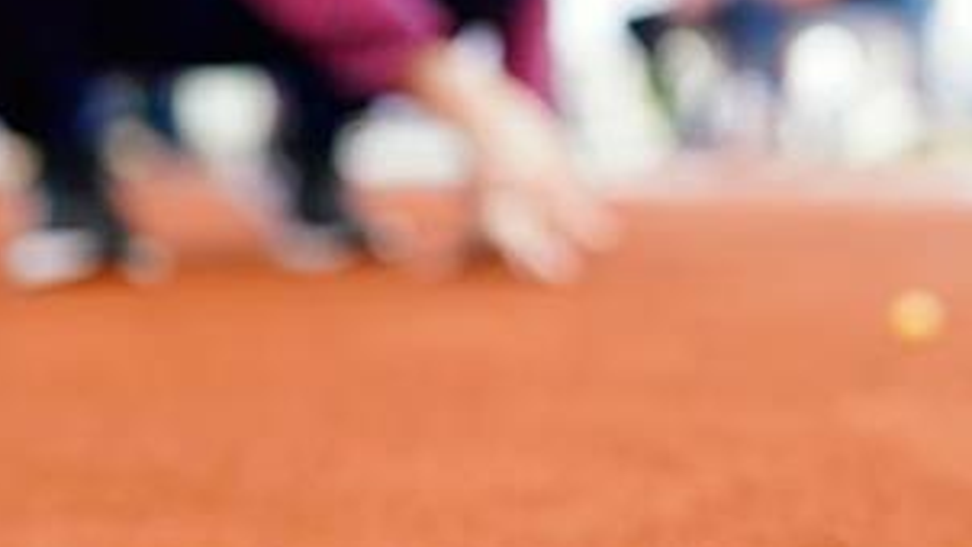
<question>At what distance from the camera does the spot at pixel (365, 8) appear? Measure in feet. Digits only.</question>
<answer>6.3</answer>
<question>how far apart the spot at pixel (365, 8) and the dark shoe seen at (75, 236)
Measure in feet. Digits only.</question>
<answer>1.6</answer>
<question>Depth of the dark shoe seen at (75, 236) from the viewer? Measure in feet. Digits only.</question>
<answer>7.1</answer>
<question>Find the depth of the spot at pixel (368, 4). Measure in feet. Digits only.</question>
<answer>6.3</answer>
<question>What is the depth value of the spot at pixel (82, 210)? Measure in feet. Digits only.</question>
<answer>7.2</answer>
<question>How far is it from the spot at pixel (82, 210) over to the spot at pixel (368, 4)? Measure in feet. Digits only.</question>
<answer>1.6</answer>
